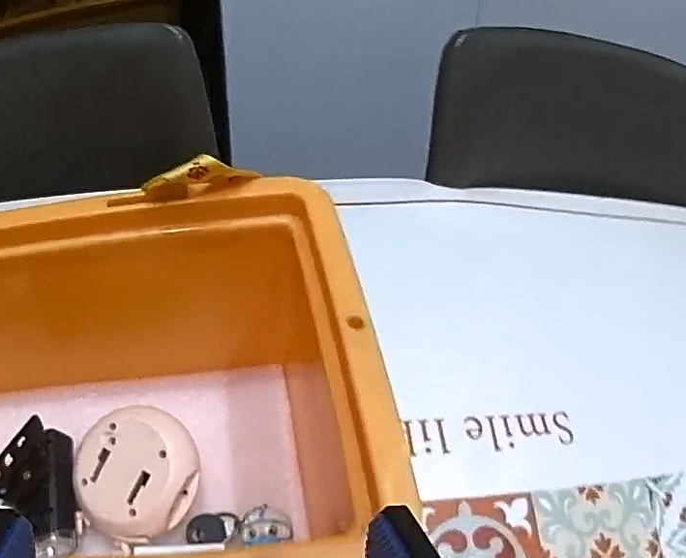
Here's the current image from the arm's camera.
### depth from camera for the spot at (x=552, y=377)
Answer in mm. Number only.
412

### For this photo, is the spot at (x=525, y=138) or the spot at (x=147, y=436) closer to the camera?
spot at (x=147, y=436)

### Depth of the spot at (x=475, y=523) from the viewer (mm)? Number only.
329

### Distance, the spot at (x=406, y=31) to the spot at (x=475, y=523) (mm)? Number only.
742

